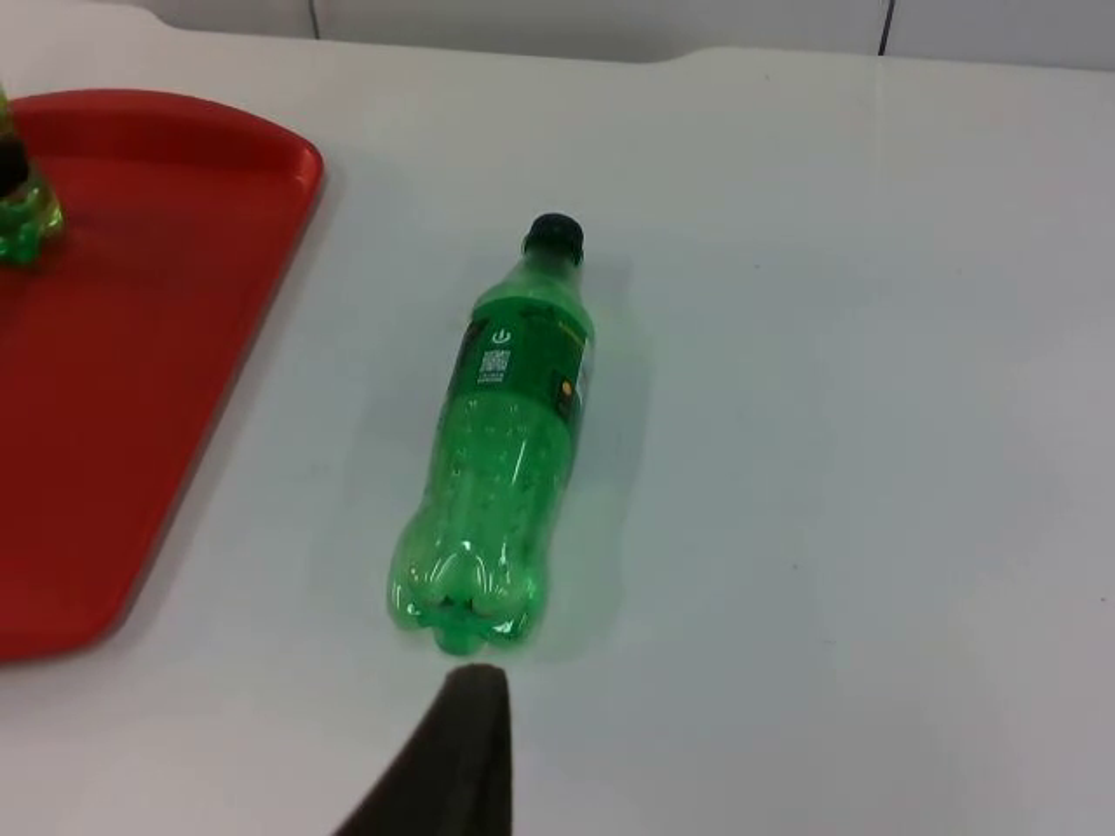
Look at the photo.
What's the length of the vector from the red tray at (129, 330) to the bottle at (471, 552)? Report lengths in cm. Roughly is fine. About 26 cm.
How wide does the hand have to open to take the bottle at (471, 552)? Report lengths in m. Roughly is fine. About 0.06 m.
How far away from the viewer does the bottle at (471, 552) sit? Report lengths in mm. About 412 mm.
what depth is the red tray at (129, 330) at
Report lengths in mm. About 563 mm.
